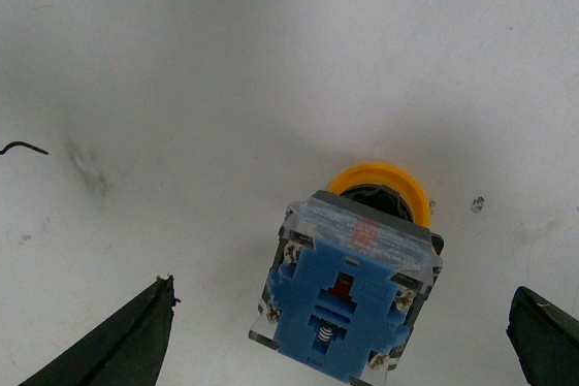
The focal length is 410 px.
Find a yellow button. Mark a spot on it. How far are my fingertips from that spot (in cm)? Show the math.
Where the fingertips would meet: at (336, 282), depth ≈ 10.2 cm
Yellow button: at (350, 288), depth ≈ 8.8 cm
Forward = object depth − fingertip depth = 8.8 − 10.2 = -1.4 cm
Right of the fingertips ≈ 0.2 cm
Down from the fingertips ≈ -0.2 cm
Total distance = √(forward² + right² + down²) = √((-1.4)² + 0.2² + (-0.2)²) = 1.4 cm
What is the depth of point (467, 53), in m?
0.14
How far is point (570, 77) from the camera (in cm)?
12.9
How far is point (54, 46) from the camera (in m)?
0.18
